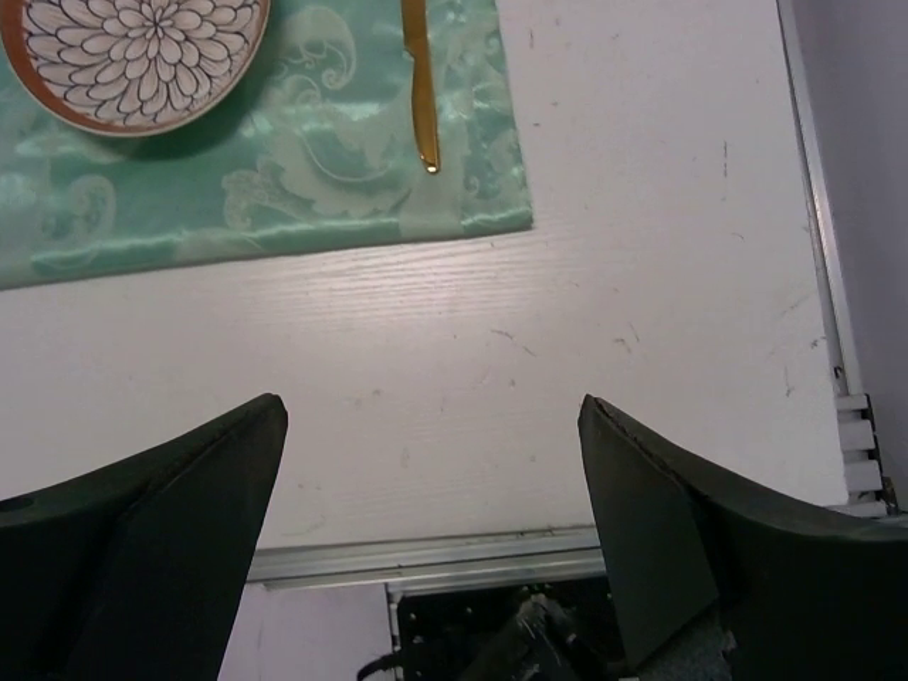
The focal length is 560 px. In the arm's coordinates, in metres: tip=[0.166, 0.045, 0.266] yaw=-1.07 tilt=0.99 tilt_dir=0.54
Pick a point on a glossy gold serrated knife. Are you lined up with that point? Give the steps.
Glossy gold serrated knife: pixel (423, 85)
Going straight down, the gripper lands at: (470, 406)
Error right in the image ≈ -0.036 m
Error up in the image ≈ 0.243 m
Image right, in the arm's axes = (cos(yaw), sin(yaw)) = (cos(-1.07), sin(-1.07)) = (0.480, -0.877)
Image up, in the arm's axes = (-sin(yaw), cos(yaw)) = (0.877, 0.480)
Move = error right × image right + error up × image up = -0.036 × (0.480, -0.877) + 0.243 × (0.877, 0.480) = (0.196, 0.148) m
Goal = tip + move = (0.166, 0.045) + (0.196, 0.148) = (0.362, 0.193) m
Distance to move = √(0.196² + 0.148²) = 0.246 m
Lined up (within 0.02 m)? 0.246 ≥ 0.02, so no
